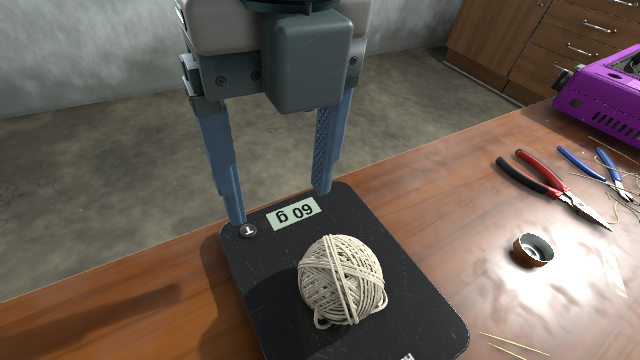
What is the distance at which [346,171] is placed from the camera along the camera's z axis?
4.823 feet

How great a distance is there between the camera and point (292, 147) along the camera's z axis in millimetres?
1562

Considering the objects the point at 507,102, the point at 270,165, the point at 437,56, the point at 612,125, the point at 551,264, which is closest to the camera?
the point at 551,264

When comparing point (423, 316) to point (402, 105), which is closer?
point (423, 316)

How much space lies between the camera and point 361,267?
219mm

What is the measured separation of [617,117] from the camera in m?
0.502

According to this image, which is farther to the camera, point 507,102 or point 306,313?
point 507,102

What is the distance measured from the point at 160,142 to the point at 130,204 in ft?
1.367

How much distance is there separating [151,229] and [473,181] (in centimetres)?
117.5

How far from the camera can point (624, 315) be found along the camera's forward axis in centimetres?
29.5

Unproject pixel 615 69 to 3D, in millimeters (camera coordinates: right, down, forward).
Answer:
(561, -210, 534)

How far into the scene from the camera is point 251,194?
130.7 centimetres

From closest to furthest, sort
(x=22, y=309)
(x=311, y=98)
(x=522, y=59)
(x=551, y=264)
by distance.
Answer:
(x=311, y=98)
(x=22, y=309)
(x=551, y=264)
(x=522, y=59)

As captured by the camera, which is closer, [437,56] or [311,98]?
[311,98]

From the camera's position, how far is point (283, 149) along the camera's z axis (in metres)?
1.543

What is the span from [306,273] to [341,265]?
31 millimetres

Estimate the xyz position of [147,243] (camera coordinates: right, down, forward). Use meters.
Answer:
(-0.670, 0.247, 1.093)

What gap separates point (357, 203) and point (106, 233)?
3.880 ft

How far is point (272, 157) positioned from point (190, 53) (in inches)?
54.16

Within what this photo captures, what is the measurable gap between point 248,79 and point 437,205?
0.325m

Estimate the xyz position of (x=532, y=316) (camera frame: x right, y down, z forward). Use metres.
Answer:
(0.215, 0.138, 0.285)

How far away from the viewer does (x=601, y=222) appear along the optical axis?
0.370 metres

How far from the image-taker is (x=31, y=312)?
24.7 cm
